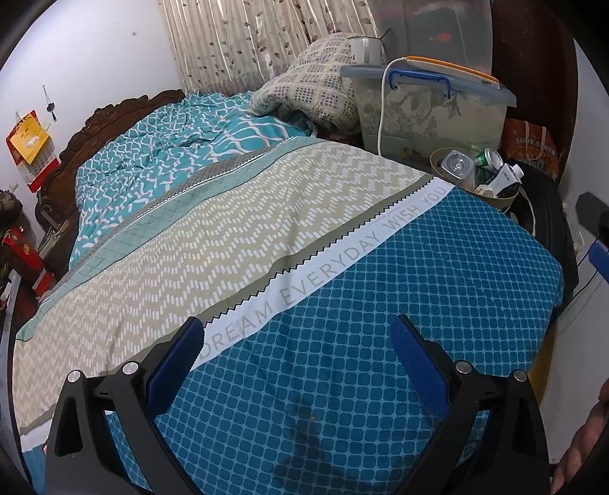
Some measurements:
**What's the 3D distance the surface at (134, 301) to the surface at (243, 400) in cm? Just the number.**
25

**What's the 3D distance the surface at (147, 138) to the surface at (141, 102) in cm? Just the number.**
58

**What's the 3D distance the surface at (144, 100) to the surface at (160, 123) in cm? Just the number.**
43

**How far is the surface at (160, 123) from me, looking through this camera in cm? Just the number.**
146

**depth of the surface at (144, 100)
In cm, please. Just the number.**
144

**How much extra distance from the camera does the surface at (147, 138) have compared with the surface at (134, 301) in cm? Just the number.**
105

